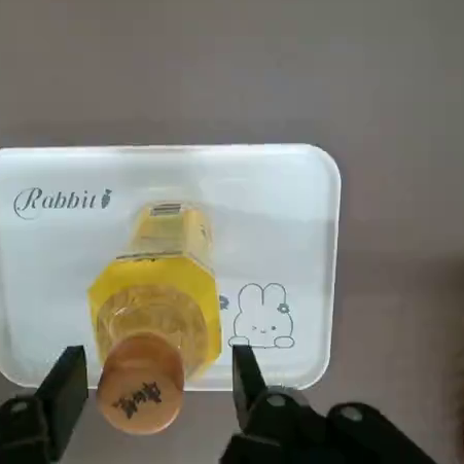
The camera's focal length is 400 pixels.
Looking through the camera, the cap is about one hundred thirty-one millimetres away.
Side to side, the width of the cap is about twenty-eight millimetres.
The yellow pear bottle is at a depth of one hundred fifty-eight millimetres.
